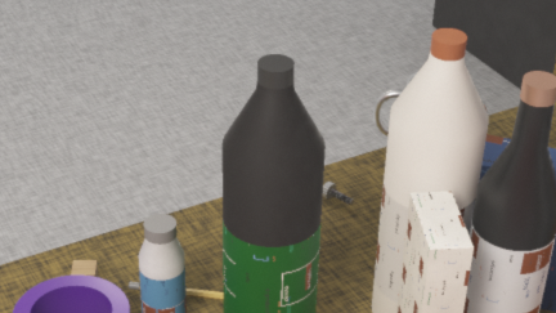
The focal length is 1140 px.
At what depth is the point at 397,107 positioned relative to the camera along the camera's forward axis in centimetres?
101.6

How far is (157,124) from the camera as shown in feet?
8.37

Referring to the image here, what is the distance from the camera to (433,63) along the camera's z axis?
3.231 ft

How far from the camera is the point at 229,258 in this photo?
1017 mm

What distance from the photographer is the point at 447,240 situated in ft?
3.14

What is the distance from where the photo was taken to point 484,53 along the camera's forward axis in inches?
110.32

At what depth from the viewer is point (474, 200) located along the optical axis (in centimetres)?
105.1

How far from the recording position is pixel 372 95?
2677 millimetres

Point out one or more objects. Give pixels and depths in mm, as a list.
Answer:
- bottle [427, 156]: 999 mm
